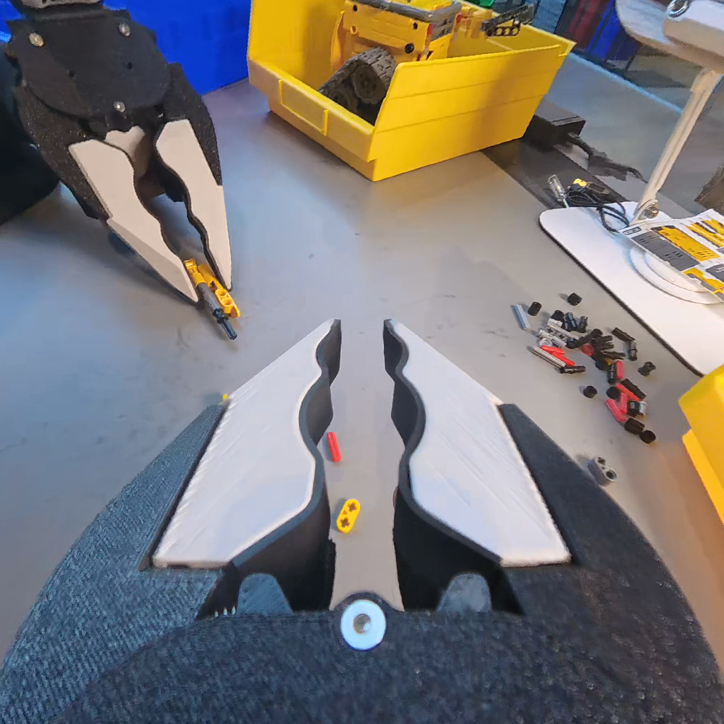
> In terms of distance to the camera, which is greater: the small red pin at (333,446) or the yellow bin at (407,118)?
yellow bin
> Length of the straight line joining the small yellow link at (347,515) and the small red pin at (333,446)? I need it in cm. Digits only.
3.6
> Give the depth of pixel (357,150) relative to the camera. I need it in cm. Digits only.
36.9
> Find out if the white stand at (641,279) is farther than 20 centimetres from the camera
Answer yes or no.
Yes
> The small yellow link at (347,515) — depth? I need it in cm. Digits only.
18.8
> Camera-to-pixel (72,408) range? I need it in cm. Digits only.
21.0
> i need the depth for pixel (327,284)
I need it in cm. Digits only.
29.6
